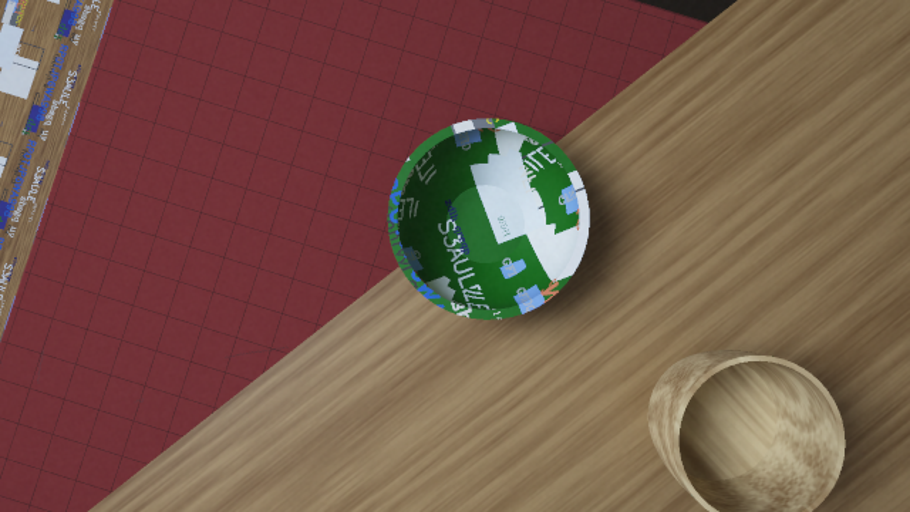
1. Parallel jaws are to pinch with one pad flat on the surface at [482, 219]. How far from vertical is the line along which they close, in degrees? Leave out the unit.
0
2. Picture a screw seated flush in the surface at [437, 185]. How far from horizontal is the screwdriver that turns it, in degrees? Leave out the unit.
43
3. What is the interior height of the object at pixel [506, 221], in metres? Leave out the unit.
0.032
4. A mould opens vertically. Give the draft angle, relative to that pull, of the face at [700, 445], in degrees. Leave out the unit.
90
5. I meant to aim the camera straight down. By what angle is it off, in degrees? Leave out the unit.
2
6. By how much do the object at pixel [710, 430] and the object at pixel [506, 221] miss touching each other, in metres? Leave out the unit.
0.071
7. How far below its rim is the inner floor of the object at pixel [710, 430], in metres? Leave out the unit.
0.051
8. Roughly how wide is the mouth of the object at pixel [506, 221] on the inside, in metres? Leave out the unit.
0.088
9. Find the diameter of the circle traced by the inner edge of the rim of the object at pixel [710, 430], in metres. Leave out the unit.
0.073
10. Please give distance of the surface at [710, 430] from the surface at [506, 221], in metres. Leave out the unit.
0.154
